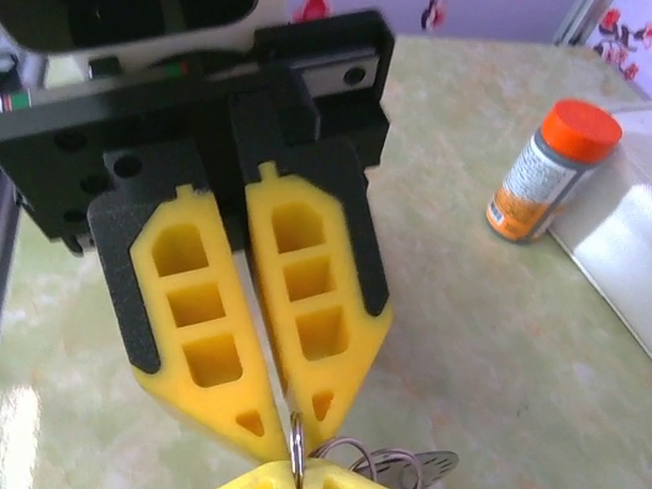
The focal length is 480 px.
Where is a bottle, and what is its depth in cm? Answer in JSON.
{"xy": [578, 135], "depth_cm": 33.2}
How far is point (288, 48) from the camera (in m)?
0.117
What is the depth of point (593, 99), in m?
0.591
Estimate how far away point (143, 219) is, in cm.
10.0
